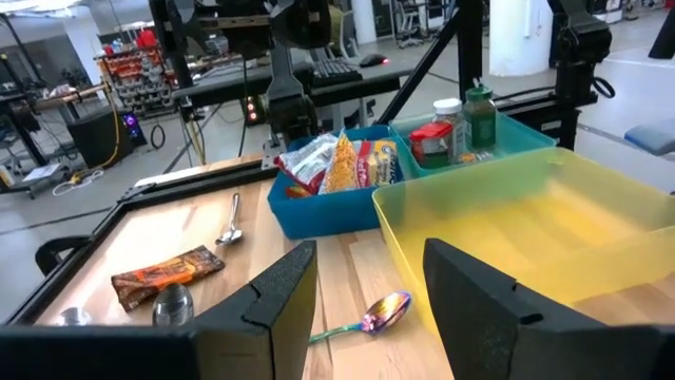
Gripper needs to face the packet @ (139,284). What's the shift across and up/down?
[A] 249 mm right, 183 mm down [B] 249 mm right, 183 mm up [C] 249 mm left, 183 mm up [D] 249 mm left, 183 mm down
[D]
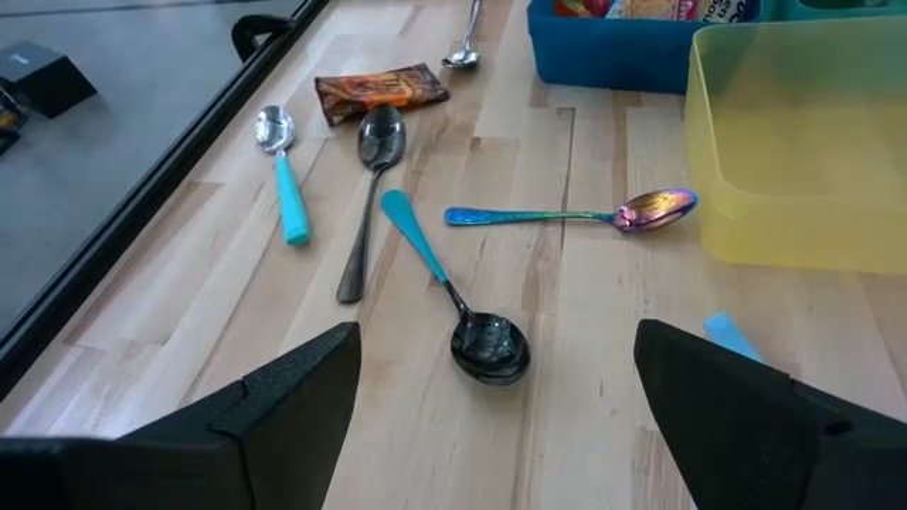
Gripper needs to face the dark metal spoon @ (383,129). What's the shift across and up/down?
[A] 76 mm right, 25 mm up [B] 76 mm right, 25 mm down [C] 76 mm left, 25 mm down [D] 76 mm left, 25 mm up
[D]
